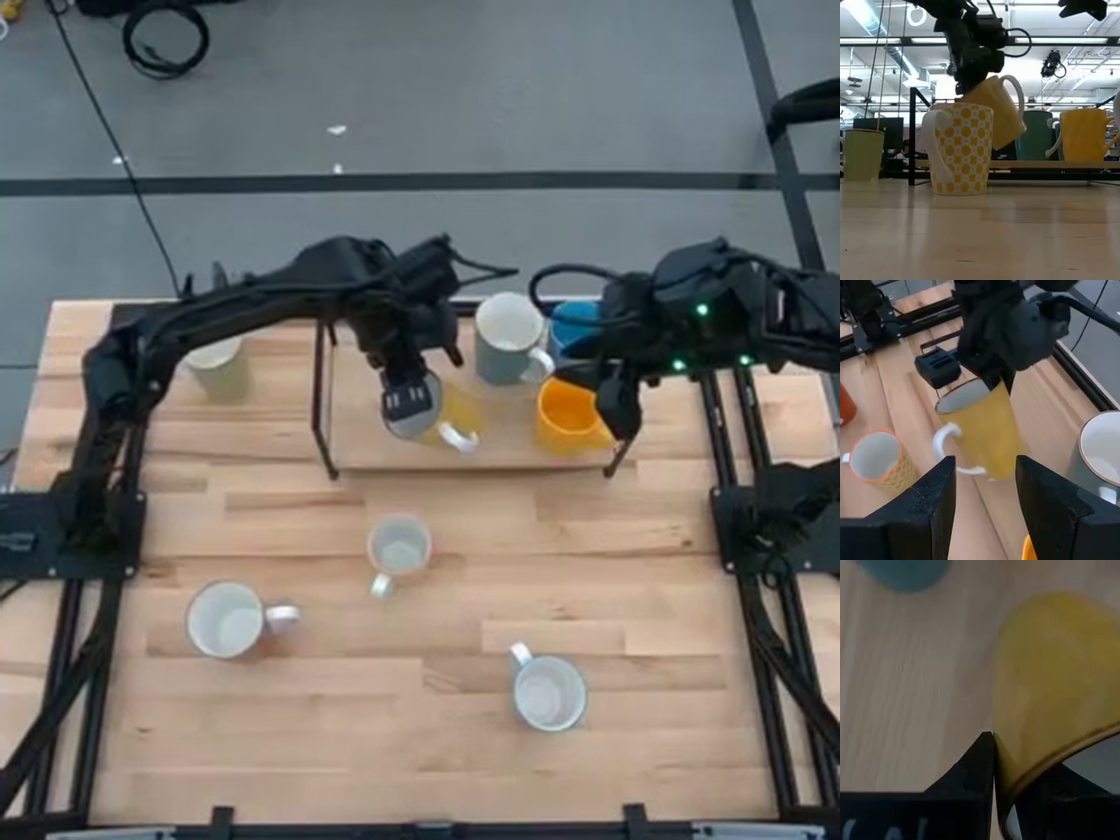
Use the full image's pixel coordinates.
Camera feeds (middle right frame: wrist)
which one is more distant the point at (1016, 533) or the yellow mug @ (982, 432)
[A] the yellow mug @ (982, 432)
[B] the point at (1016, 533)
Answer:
B
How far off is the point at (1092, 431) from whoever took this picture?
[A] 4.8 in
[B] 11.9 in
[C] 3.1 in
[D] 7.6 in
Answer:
B
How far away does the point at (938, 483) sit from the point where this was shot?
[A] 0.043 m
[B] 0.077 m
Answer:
B
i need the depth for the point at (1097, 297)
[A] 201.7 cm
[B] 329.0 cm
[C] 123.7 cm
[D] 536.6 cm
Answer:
A
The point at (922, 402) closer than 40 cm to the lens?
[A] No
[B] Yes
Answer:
A
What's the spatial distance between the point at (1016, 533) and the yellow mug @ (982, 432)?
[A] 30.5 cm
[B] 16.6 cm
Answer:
B
